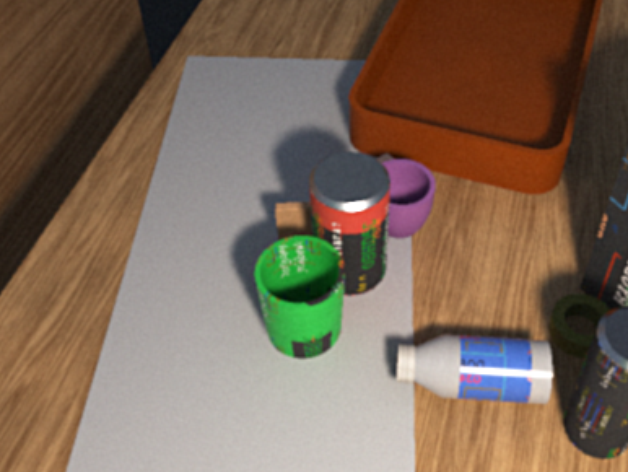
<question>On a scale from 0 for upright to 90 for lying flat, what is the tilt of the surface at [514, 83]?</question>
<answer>~90°</answer>
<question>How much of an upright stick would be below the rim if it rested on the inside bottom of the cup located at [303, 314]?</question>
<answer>~7.6 cm</answer>
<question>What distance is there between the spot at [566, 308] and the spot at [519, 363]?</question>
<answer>~9.6 cm</answer>
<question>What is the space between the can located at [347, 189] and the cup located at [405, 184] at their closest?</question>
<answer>~0.9 cm</answer>
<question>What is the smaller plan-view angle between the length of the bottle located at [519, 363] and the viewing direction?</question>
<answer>~81°</answer>
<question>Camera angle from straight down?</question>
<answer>~40°</answer>
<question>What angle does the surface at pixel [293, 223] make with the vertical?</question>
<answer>~0°</answer>
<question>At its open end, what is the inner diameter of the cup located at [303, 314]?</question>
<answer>~6.3 cm</answer>
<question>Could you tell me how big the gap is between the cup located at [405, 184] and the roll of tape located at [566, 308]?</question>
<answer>~13.9 cm</answer>
